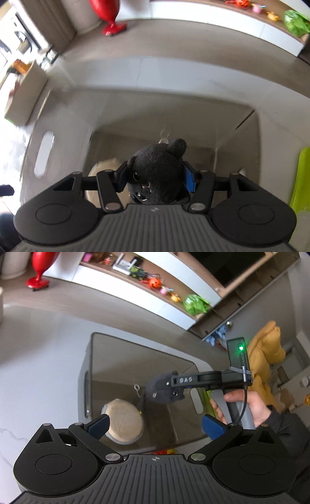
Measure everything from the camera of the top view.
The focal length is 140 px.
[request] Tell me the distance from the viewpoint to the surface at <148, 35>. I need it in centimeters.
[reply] About 102 cm.
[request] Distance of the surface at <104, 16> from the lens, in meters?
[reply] It's about 0.96 m away.
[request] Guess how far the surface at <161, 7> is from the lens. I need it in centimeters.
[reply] 103 cm, roughly.
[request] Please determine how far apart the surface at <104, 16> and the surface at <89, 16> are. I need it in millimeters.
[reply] 393 mm or so.
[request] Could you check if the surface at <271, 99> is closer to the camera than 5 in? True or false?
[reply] False.
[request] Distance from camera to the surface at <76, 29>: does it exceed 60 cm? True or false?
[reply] True.
